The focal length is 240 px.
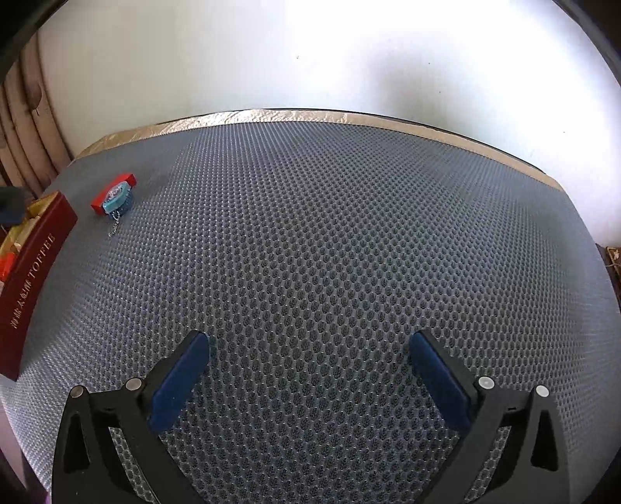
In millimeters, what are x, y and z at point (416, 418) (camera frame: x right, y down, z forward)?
(50, 70, 85)

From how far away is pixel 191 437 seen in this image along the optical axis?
0.083 m

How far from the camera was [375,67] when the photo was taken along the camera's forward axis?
261 millimetres

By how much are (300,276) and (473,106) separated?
15.76 inches

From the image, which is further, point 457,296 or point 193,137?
point 193,137

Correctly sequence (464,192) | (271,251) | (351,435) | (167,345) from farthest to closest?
(464,192) > (271,251) > (167,345) > (351,435)

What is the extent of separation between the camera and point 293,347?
0.364 ft

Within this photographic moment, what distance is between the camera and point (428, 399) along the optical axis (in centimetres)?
9.0

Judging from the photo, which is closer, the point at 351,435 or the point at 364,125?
the point at 351,435

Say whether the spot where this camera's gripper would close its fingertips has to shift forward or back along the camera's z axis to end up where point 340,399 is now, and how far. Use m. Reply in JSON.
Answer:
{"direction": "back", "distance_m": 0.035}

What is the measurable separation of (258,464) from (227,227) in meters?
0.145

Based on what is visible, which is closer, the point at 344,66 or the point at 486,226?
the point at 486,226

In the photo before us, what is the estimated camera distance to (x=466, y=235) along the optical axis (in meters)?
0.150

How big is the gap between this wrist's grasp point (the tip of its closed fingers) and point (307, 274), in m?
0.032

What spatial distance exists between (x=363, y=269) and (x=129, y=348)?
149 millimetres

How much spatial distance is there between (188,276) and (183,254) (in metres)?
0.021

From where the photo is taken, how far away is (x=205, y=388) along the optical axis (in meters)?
0.099

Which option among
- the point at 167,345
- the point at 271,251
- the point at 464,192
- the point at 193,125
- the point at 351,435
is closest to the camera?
the point at 351,435

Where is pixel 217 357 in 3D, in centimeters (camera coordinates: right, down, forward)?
(-4.5, 4.6, 10.8)

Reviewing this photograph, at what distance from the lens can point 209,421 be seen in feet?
0.291

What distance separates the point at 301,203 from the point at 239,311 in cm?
9.2

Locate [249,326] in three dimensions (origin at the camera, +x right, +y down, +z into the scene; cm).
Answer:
(-2.9, 3.1, 11.9)

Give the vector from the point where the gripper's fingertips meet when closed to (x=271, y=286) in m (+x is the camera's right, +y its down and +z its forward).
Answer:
(-0.021, -0.025, 0.004)

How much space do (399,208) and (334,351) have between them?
117mm

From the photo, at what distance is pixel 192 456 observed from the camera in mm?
76

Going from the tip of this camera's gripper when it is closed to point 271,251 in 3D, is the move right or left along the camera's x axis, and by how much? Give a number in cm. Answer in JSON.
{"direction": "left", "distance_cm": 2.3}

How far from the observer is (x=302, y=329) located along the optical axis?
11.6cm
